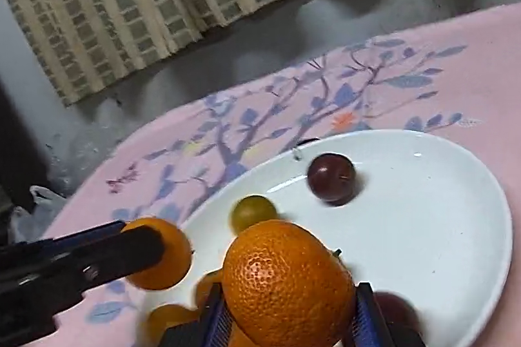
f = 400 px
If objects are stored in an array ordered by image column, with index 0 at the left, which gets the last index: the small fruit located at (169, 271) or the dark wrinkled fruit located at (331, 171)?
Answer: The dark wrinkled fruit.
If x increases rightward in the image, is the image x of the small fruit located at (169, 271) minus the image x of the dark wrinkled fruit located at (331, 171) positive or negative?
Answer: Negative.
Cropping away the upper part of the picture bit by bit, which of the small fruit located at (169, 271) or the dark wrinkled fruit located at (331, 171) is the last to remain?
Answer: The small fruit.
